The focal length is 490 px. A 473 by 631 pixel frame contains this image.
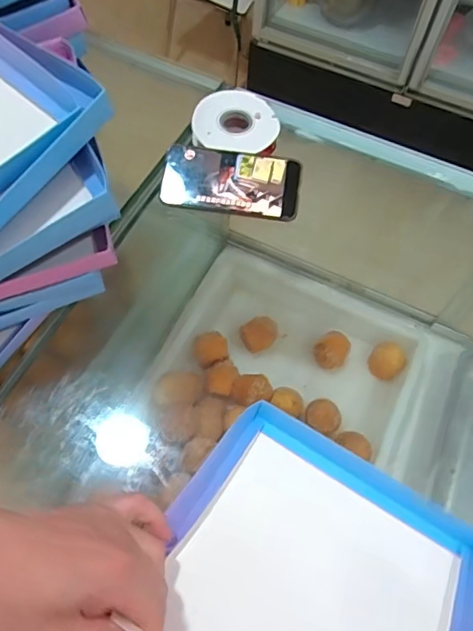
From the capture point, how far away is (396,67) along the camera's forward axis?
5.504ft

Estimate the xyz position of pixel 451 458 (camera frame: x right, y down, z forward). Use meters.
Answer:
(0.350, 0.232, 0.799)

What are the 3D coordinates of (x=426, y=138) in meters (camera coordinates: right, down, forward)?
(0.670, -0.625, 1.738)

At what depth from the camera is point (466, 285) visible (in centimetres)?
153.5

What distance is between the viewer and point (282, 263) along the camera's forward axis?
941 mm

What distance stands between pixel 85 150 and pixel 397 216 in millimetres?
1428

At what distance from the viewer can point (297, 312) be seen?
87.9 cm

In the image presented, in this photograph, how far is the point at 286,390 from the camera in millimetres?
787

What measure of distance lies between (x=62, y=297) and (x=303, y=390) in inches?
19.47

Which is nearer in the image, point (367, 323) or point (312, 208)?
point (367, 323)

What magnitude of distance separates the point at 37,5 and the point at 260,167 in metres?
0.288

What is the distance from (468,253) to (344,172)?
490mm

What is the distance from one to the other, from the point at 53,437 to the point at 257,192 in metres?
0.343

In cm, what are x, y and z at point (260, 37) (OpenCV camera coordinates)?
(8.8, -99.9, 176.9)

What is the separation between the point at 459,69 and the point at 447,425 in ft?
4.478

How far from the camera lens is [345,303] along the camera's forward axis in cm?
89.5

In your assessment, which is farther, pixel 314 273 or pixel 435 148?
pixel 435 148

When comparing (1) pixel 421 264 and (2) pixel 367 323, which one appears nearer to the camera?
(2) pixel 367 323

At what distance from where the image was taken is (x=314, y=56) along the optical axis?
176.9cm

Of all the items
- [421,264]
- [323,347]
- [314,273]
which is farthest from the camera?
[421,264]

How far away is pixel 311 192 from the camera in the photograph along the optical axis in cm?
173.8

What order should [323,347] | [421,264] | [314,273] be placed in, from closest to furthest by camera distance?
[323,347]
[314,273]
[421,264]

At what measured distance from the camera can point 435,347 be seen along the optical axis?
2.880ft
